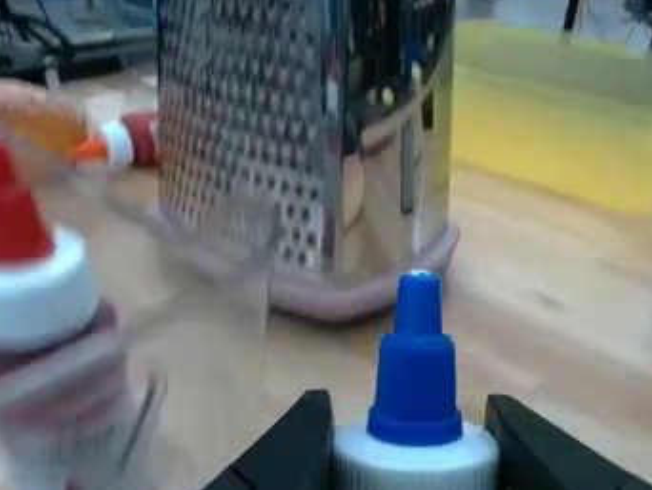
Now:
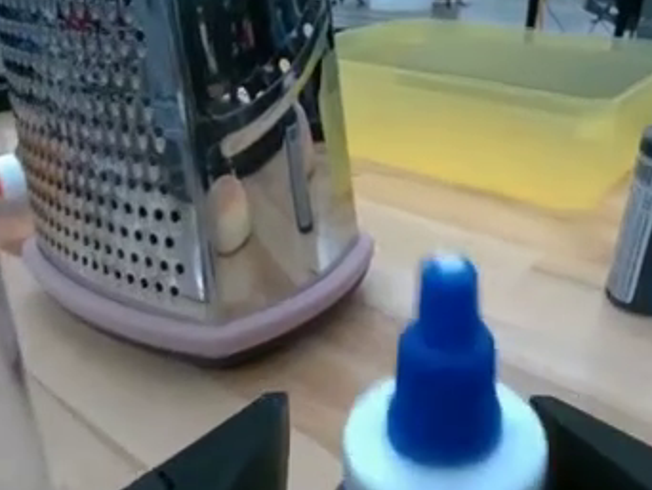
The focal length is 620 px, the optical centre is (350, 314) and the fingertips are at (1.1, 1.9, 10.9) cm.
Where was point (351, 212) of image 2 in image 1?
[446, 199]
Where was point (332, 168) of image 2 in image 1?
[435, 159]
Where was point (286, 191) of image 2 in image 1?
[396, 176]
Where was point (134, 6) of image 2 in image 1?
[297, 9]
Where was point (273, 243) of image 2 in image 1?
[379, 221]
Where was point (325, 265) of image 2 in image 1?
[419, 246]
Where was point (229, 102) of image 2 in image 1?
[375, 100]
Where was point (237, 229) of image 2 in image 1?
[353, 207]
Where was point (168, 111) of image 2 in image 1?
[317, 102]
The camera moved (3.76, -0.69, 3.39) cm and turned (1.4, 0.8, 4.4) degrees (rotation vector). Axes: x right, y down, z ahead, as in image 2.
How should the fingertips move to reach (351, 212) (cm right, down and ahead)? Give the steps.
In image 1: (446, 199)
Lens distortion: small
Corrected for the turn = (446, 199) rotated by (-1.4, -0.8, -4.4) degrees = (428, 208)
Disparity in x = 428 - 351 = 77 px
Pixels from centre = 428 - 350 = 78 px
Depth = (focal length · move right - pixels from centre · move ahead) / disparity = (620 · 3.76 - 78 · 3.39) / 77 = (2331.2 - 264.42) / 77 = 2066.78 / 77 = 26.8 cm
Right of the camera = (x - centre x) · depth / focal length = (351 - 350) · 26.8 / 620 = 0.0 cm
Down from the camera = (y - centre y) · depth / focal length = (212 - 314) · 26.8 / 620 = -4.4 cm
From the fingertips = (right, down, depth) - fingertips = (0.0, -4.4, 26.8) - (1.1, 1.9, 10.9) = (-1.1, -6.3, 15.9) cm
Between the fingers? no
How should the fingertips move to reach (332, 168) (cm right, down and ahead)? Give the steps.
In image 1: (435, 159)
Lens distortion: small
Corrected for the turn = (435, 159) rotated by (-1.4, -0.8, -4.4) degrees = (414, 170)
Disparity in x = 414 - 332 = 82 px
Pixels from centre = 414 - 350 = 64 px
Depth = (focal length · move right - pixels from centre · move ahead) / disparity = (620 · 3.76 - 64 · 3.39) / 82 = (2331.2 - 216.96) / 82 = 2114.24 / 82 = 25.8 cm
Right of the camera = (x - centre x) · depth / focal length = (332 - 350) · 25.8 / 620 = -0.7 cm
Down from the camera = (y - centre y) · depth / focal length = (168 - 314) · 25.8 / 620 = -6.1 cm
From the fingertips = (right, down, depth) - fingertips = (-0.7, -6.1, 25.8) - (1.1, 1.9, 10.9) = (-1.8, -8.0, 14.9) cm
Between the fingers? no
